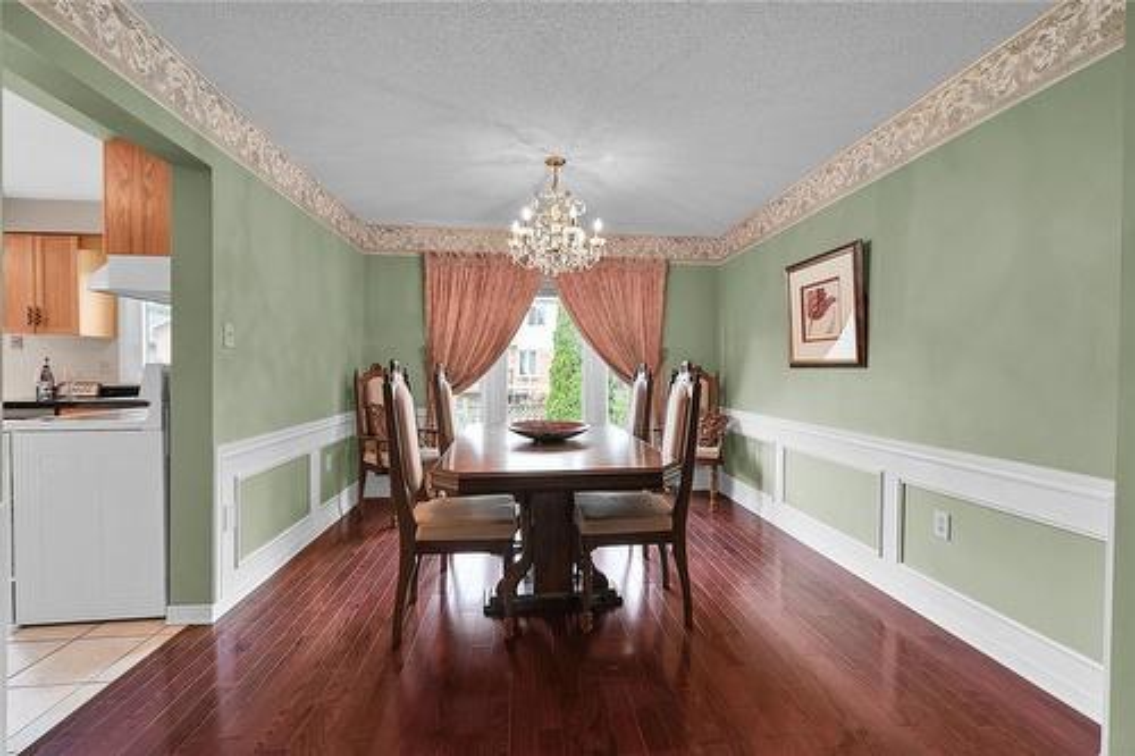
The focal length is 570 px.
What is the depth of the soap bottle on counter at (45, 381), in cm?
481.2
